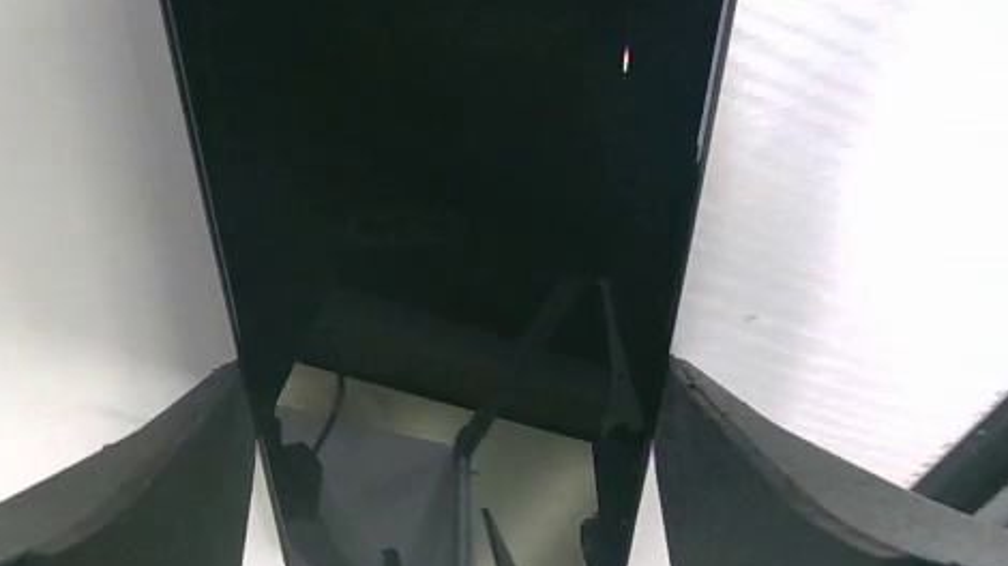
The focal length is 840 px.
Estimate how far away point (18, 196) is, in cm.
12.8
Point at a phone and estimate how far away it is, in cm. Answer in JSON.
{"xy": [447, 58], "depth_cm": 10.9}
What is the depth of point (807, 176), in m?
0.12
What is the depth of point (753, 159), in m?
0.12
